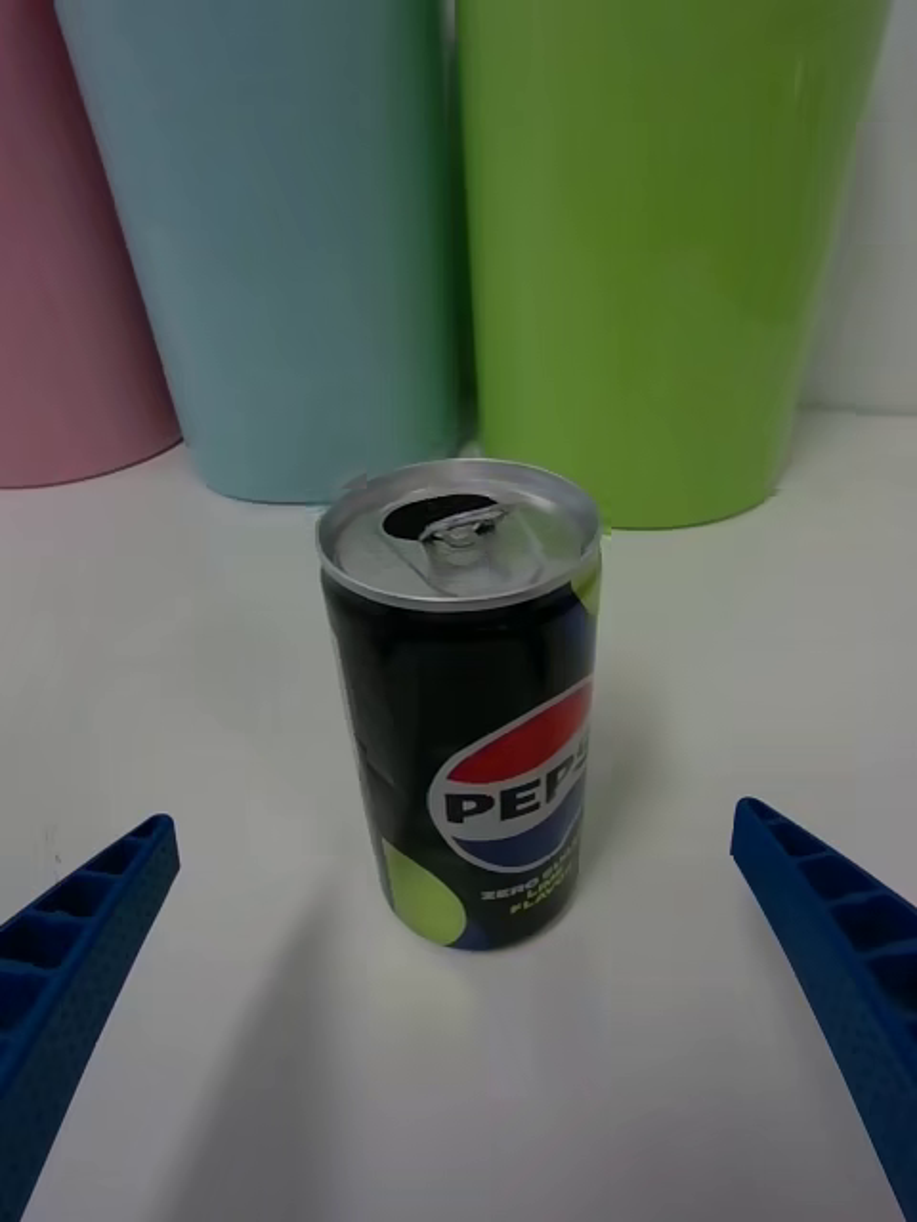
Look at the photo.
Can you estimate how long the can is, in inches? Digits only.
4.4

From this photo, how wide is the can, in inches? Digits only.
1.8

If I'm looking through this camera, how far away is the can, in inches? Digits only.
4.8

